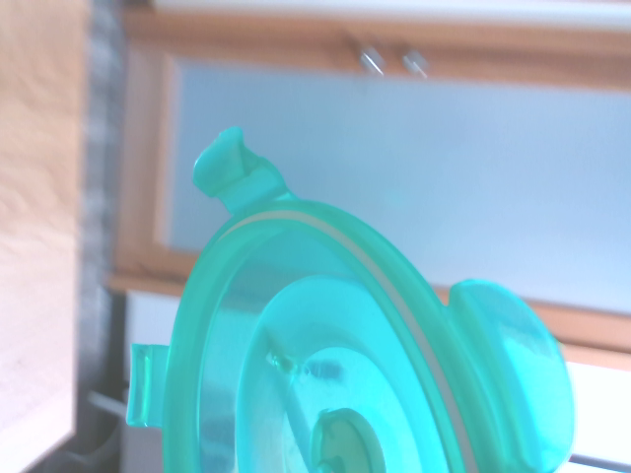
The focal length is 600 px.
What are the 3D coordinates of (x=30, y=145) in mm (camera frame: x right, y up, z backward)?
(-185, 60, -391)

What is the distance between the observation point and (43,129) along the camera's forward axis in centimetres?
40.2

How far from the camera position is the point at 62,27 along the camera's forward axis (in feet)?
1.338

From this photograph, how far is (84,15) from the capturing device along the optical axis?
43.0 centimetres

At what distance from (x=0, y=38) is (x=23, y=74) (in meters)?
0.025

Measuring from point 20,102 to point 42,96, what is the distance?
2.0 cm

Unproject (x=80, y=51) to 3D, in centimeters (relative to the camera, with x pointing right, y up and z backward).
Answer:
(-16.6, 13.2, -42.7)

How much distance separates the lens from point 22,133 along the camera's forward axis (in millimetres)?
383

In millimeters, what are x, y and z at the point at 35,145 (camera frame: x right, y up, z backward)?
(-184, 61, -396)

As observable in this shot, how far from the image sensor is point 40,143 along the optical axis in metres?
0.400

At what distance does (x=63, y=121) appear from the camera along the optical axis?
1.371 feet

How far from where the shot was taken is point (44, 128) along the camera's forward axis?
0.402 metres

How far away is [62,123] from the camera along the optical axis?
0.417 meters

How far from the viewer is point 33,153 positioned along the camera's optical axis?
39.5 cm
